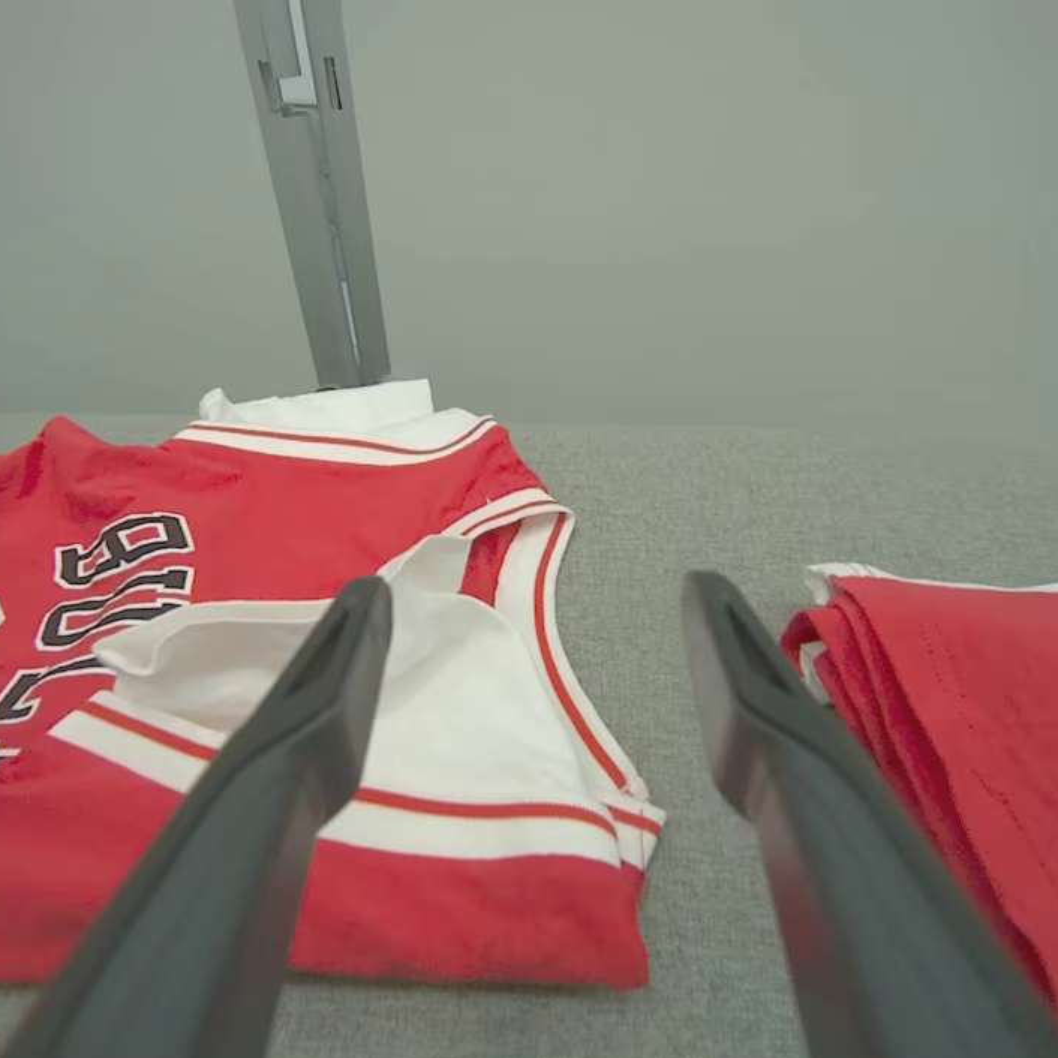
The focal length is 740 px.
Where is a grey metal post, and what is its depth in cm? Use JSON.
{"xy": [316, 195], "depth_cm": 56.3}
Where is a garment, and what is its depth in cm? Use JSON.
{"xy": [0, 673], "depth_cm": 24.1}
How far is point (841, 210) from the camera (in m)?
0.524
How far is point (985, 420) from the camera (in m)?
0.624
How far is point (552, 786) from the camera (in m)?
0.189
